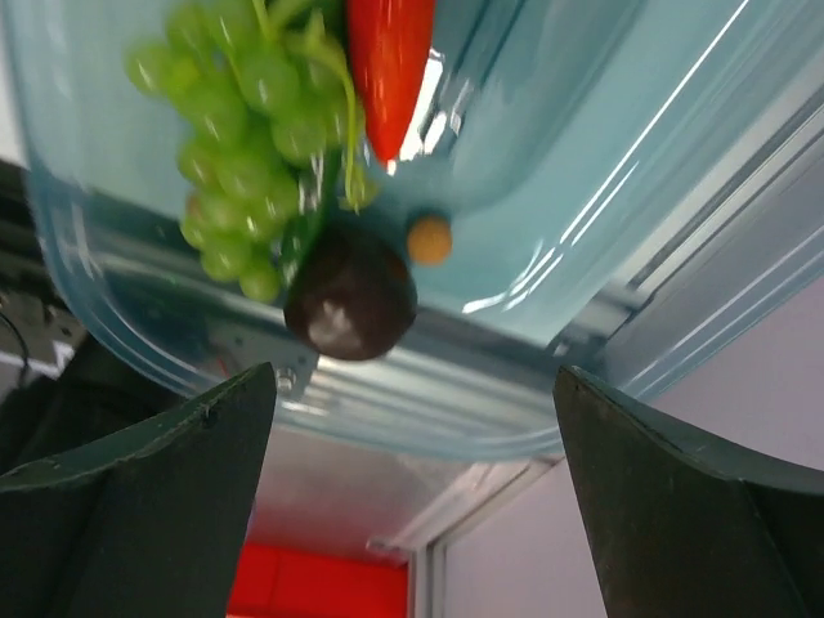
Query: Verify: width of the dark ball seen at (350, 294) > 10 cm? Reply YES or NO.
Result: NO
